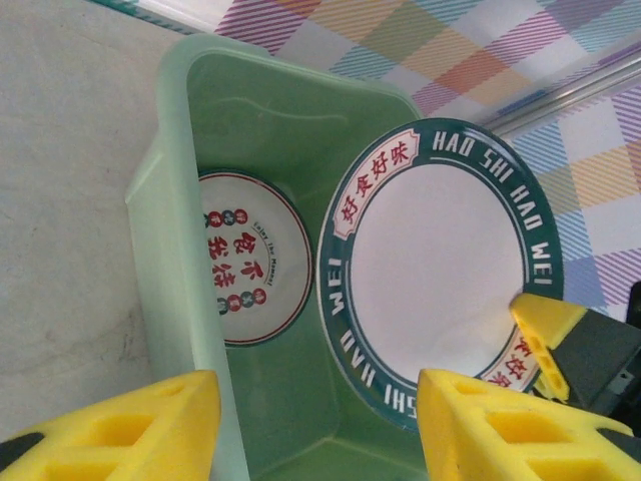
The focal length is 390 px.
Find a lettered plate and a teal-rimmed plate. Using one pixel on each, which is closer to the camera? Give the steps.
Lettered plate: at (250, 259), depth ≈ 40.9 cm
Teal-rimmed plate: at (442, 271), depth ≈ 24.7 cm
Depths: 24.7 < 40.9
Closer: teal-rimmed plate
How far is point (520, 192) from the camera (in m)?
0.254
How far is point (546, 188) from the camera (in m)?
0.759
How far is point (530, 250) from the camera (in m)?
0.260
